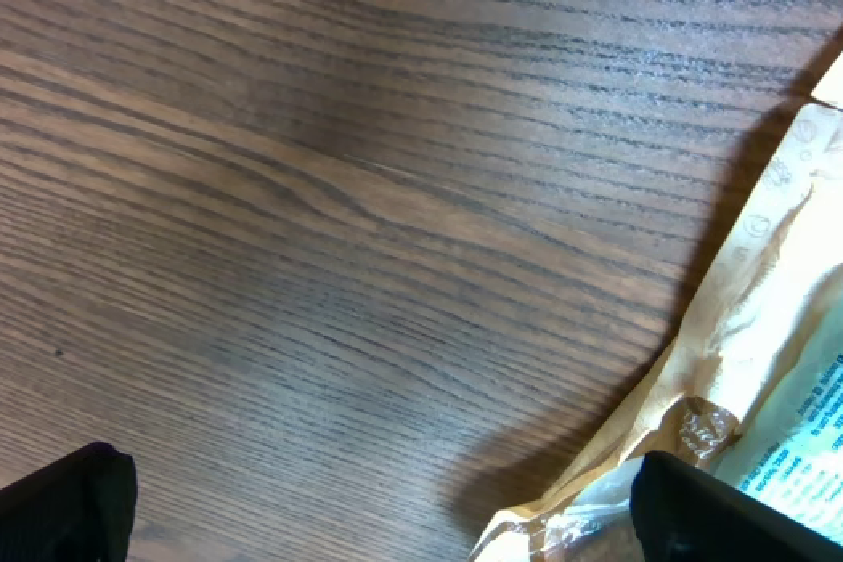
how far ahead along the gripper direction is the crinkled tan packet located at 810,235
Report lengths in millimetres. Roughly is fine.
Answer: 59
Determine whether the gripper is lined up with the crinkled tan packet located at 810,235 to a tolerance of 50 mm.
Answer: No.
